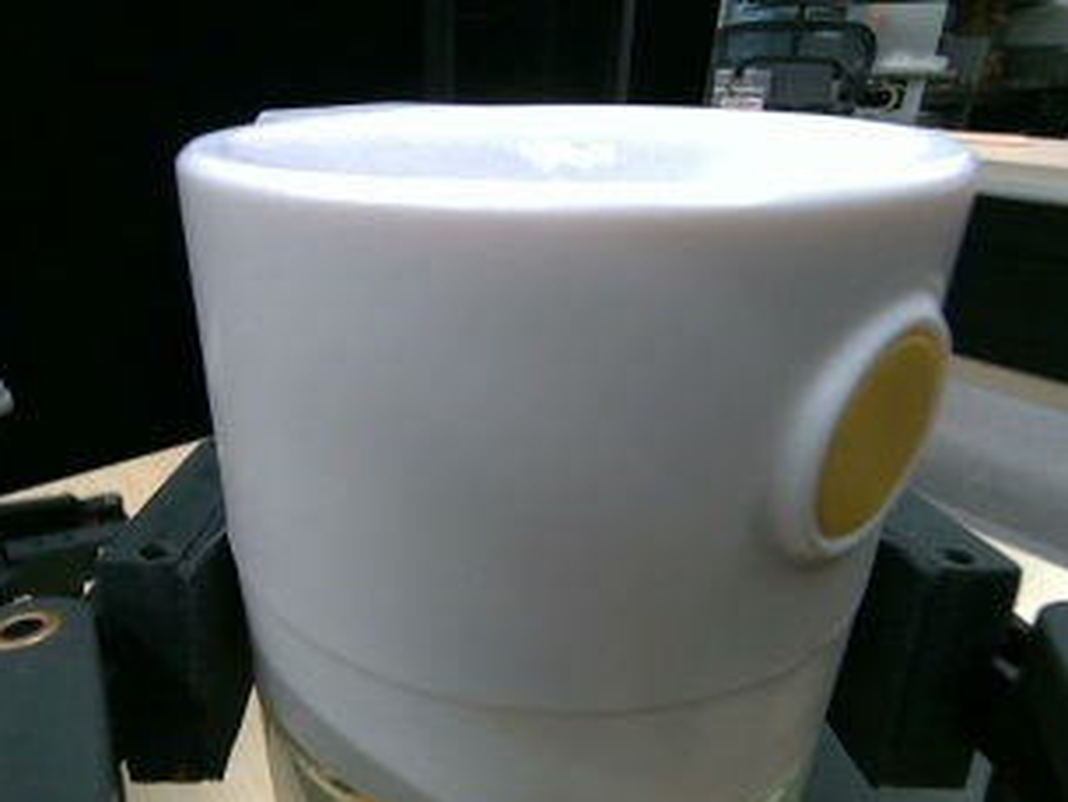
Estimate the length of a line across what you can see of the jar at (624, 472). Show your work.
Real span ≈ 5.6 cm
Edges: (222, 472), (908, 472)
Apparent span = 908 - 222 = 686 px
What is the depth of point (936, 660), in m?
0.073
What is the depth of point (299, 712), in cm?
6.9
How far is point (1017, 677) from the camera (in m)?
0.069
